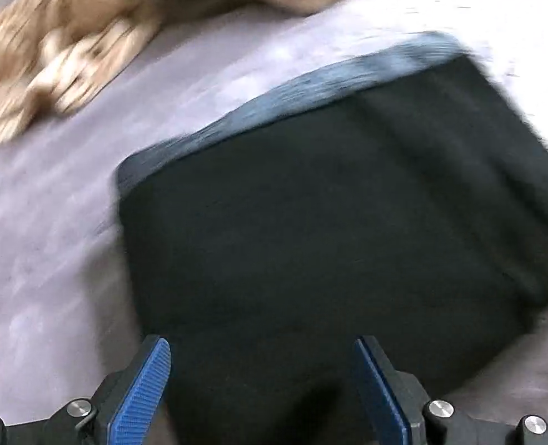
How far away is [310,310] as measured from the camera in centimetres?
15.1

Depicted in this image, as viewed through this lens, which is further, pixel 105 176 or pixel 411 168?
pixel 105 176

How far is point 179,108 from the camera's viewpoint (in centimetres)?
28.9

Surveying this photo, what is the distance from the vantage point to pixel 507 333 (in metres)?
0.141

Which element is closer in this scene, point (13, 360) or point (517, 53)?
point (13, 360)

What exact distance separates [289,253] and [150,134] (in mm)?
189

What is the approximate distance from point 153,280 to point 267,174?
8.2 cm

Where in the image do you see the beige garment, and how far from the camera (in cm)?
(124, 0), 34.3 cm

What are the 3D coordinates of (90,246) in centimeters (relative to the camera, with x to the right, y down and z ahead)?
(-14.5, 1.7, 24.3)

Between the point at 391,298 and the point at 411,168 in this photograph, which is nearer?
the point at 391,298

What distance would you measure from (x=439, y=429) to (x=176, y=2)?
1.567ft

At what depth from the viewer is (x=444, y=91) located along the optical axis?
194 millimetres

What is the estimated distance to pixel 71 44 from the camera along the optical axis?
0.353 metres

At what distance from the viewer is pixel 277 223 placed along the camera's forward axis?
0.172 m

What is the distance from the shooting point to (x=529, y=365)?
0.149m

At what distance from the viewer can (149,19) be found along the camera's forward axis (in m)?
0.373

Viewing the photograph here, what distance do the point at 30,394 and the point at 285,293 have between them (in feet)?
0.735

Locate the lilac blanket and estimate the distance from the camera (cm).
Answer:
(8, 261), 24.8 cm

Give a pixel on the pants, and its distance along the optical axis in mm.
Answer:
(341,228), 169 mm

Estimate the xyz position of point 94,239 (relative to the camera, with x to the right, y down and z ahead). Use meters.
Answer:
(-0.142, 0.011, 0.245)
